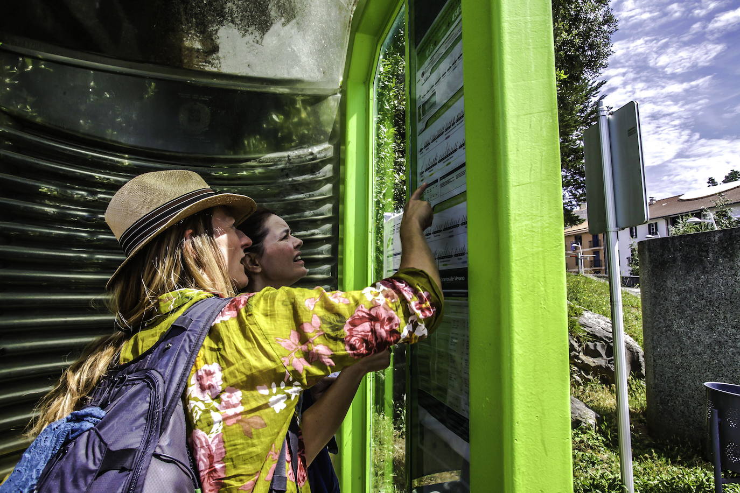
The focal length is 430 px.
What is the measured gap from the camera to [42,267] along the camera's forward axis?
76.2 inches

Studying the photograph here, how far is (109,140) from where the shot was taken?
2.07 meters

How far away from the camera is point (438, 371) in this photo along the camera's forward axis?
1211 mm

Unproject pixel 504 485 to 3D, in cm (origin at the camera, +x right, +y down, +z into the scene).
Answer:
(24, 43, 78)

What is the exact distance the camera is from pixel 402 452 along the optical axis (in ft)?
5.59

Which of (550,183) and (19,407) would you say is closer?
(550,183)

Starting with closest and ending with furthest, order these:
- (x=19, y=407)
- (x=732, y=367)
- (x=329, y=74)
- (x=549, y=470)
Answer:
(x=549, y=470) → (x=19, y=407) → (x=329, y=74) → (x=732, y=367)

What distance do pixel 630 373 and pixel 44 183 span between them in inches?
288

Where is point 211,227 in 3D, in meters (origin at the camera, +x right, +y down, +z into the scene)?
(-0.47, -0.06, 1.28)

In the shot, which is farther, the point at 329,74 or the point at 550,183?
the point at 329,74

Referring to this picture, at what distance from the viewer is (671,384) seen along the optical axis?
14.9 ft

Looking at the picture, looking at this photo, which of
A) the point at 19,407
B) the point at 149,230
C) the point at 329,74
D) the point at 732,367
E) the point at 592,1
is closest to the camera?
the point at 149,230

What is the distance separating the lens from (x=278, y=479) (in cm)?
97

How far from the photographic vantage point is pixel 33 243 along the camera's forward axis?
75.2 inches

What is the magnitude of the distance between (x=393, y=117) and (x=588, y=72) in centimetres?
952

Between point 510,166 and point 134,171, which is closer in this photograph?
point 510,166

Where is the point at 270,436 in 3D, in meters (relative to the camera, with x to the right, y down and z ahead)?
(-0.21, 0.40, 0.91)

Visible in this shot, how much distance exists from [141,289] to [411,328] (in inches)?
29.3

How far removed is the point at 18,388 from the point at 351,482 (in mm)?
1521

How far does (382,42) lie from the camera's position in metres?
1.89

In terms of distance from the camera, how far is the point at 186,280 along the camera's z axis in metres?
1.16

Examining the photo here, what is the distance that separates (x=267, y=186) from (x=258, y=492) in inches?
65.0

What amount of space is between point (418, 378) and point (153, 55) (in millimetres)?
2000
